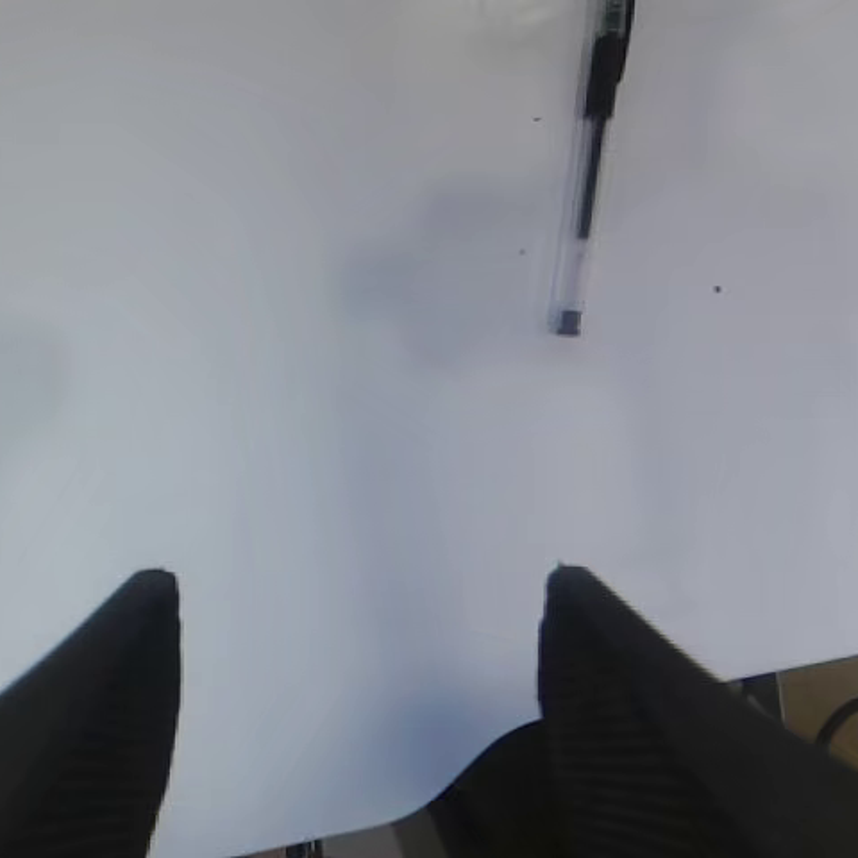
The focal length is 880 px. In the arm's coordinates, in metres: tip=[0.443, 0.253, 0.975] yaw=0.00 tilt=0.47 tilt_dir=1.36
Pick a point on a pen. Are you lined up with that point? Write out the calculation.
Pen: at (572, 249)
Going straight down, the gripper lands at: (297, 536)
Gap right in the image ≈ 0.103 m
Gap up in the image ≈ 0.108 m
Image right, in the arm's axes = (cos(yaw), sin(yaw)) = (cos(0.00), sin(0.00)) = (1.000, 0.000)
Image up, in the arm's axes = (-sin(yaw), cos(yaw)) = (0.000, 1.000)
Move = gap right · image right + gap up · image up = 0.103 · (1.000, 0.000) + 0.108 · (0.000, 1.000) = (0.103, 0.108) m
Goal = tip + move = (0.443, 0.253) + (0.103, 0.108) = (0.546, 0.361) m
Length of the move = √(0.103² + 0.108²) = 0.149 m
Lined up (within 0.02 m)? 0.149 ≥ 0.02, so no
